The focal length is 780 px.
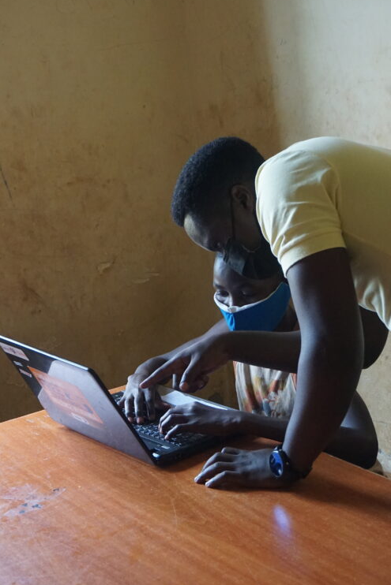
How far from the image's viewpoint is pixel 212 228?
154 cm

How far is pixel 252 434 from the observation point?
5.15ft

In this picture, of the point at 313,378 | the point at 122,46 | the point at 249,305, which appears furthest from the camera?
the point at 122,46

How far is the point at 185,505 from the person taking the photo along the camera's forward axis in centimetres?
131

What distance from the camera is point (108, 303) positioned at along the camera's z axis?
3.04 m

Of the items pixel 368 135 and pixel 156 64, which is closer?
pixel 368 135

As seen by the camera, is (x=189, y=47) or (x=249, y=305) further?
(x=189, y=47)

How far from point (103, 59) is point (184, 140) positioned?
46 cm

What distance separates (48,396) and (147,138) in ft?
5.31

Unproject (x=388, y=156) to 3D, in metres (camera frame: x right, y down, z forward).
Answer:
(0.34, -0.24, 1.36)

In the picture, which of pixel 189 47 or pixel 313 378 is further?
pixel 189 47

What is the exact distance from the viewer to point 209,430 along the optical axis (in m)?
1.55

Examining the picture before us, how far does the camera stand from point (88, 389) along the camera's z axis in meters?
1.45

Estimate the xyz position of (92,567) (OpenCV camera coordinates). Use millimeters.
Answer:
(-152, 406, 1148)

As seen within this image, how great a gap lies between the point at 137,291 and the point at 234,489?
182 cm

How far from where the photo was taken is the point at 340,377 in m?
1.27

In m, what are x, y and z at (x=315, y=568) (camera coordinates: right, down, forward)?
(0.17, 0.38, 1.09)

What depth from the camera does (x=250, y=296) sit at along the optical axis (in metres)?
1.84

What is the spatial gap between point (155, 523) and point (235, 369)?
29.6 inches

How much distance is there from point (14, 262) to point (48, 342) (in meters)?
0.34

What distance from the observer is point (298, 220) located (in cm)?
126

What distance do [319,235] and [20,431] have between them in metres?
0.89

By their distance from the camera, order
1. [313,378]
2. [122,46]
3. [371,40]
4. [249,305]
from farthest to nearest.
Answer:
[122,46] → [371,40] → [249,305] → [313,378]
